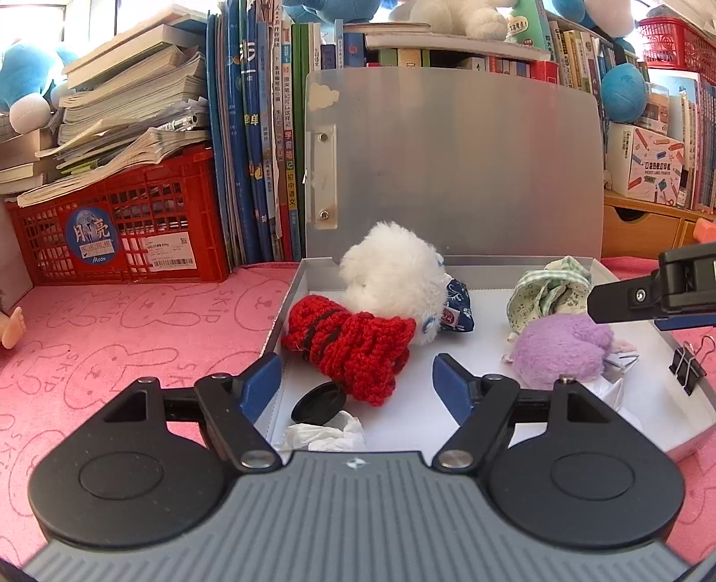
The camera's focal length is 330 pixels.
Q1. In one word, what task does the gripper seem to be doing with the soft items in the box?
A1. Sorting

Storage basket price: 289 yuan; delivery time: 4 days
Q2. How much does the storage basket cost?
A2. 289 yuan

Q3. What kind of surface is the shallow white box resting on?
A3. A pink cloth with rabbit drawings

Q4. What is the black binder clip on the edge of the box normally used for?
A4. Holding sheets of paper together

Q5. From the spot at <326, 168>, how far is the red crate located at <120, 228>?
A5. 24.8 cm

